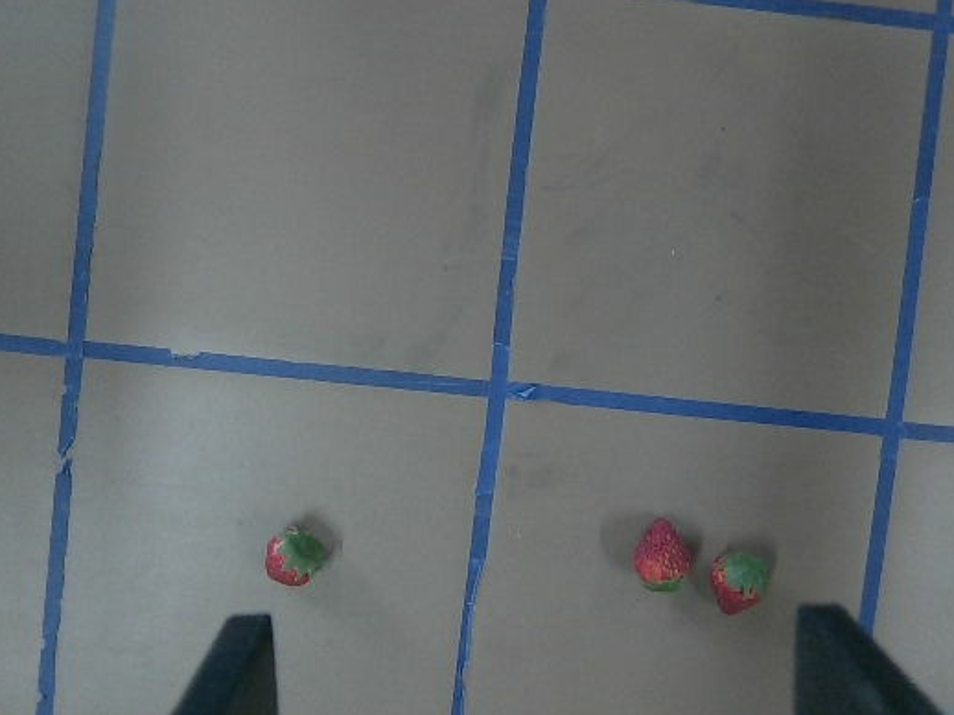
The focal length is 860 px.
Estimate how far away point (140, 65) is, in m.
0.48
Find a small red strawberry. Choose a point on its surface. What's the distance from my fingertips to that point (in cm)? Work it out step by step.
Where the fingertips would meet: at (529, 629), depth ≈ 16.0 cm
Small red strawberry: at (660, 557), depth ≈ 48.2 cm
Ahead = object depth - fingertip depth = 48.2 - 16.0 = 32.2 cm
Right of the fingertips ≈ 9.8 cm
Down from the fingertips ≈ 7.5 cm
Straight-line distance = √(ahead² + right² + down²) = √(32.2² + 9.8² + 7.5²) = 34.5 cm
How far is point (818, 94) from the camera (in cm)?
49.6
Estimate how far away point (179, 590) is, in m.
0.50
